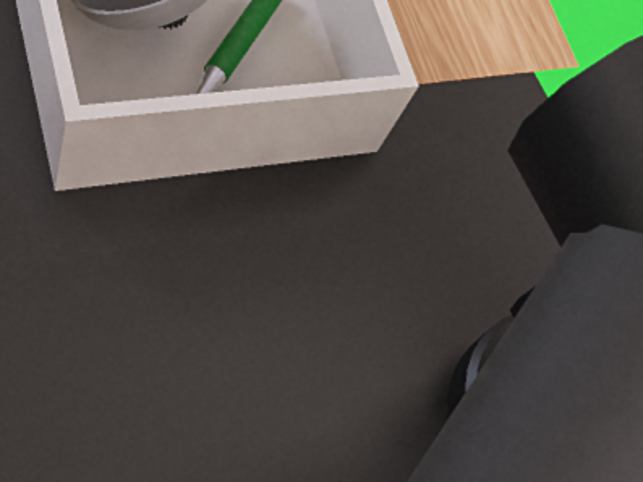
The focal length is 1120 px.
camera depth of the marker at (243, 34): 0.686 m.
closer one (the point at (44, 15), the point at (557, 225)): The point at (557, 225).
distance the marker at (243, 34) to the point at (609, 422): 0.459 m.
